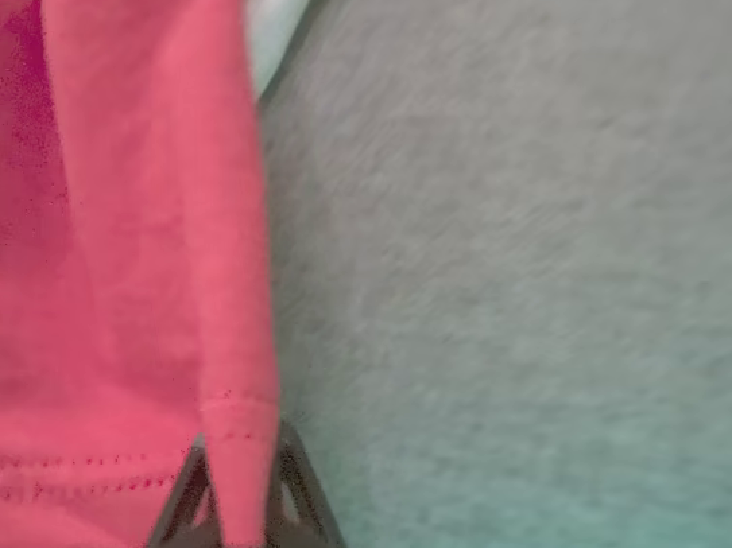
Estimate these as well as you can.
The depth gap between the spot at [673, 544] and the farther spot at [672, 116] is 35 millimetres.
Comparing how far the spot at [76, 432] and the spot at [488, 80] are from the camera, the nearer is the spot at [76, 432].
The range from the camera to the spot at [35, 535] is 93 millimetres.
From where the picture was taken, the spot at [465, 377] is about 112 millimetres away.
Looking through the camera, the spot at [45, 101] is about 117 millimetres away.
